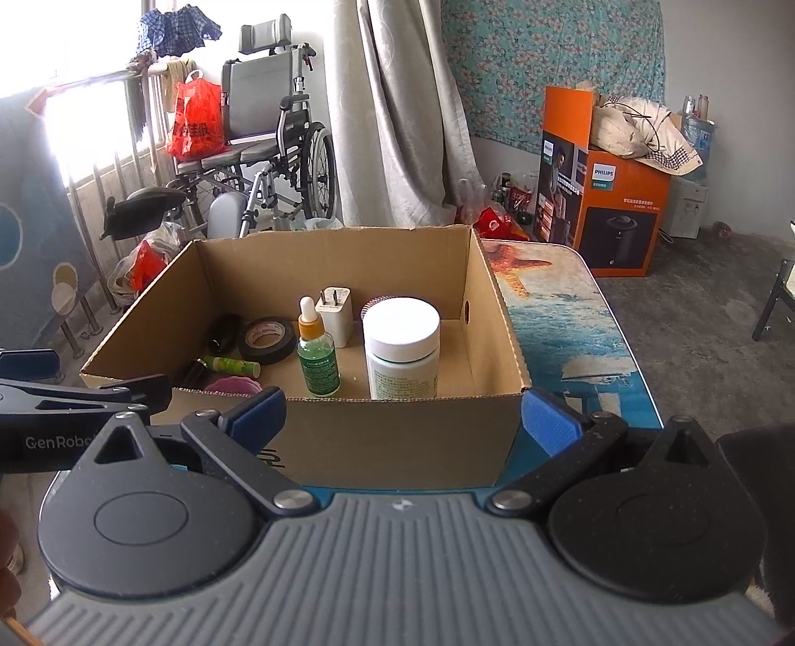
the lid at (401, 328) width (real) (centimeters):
5
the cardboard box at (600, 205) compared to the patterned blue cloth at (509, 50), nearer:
cardboard box
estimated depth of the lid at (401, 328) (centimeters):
24
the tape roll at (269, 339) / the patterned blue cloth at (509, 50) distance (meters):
1.89
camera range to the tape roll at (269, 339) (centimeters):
39
